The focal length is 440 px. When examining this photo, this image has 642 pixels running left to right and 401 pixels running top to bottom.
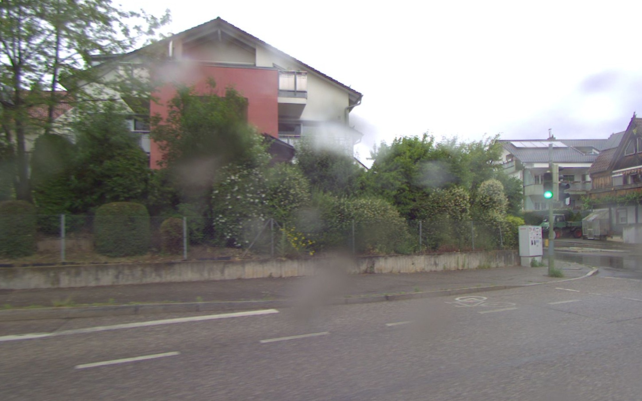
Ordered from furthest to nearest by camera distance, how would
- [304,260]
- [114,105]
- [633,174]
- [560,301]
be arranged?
[633,174] → [304,260] → [114,105] → [560,301]

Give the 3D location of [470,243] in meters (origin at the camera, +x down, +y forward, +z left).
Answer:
(1.45, 15.09, -5.22)

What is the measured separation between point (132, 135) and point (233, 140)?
8.10 feet

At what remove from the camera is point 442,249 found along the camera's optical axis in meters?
14.1

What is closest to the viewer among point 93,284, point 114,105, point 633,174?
point 93,284

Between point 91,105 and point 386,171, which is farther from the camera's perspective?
point 386,171

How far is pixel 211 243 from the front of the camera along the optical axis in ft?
37.1

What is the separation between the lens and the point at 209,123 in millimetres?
10323

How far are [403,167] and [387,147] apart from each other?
2.86ft

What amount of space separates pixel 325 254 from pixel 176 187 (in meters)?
4.31

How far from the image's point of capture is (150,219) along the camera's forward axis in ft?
37.9

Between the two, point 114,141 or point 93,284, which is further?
point 114,141

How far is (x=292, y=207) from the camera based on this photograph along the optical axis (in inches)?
477

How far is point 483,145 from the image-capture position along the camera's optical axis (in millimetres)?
18786

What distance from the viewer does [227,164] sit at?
11.0m

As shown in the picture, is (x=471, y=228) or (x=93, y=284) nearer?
(x=93, y=284)

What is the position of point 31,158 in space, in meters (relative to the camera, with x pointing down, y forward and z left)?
(-0.92, 10.07, 6.66)

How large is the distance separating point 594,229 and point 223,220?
36.0 m

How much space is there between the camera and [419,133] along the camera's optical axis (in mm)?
15120

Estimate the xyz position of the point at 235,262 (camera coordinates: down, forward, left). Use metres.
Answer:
(1.46, 10.67, 2.11)

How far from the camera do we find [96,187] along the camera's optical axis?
34.5ft

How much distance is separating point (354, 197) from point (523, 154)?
40126 millimetres

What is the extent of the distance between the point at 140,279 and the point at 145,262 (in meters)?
0.36
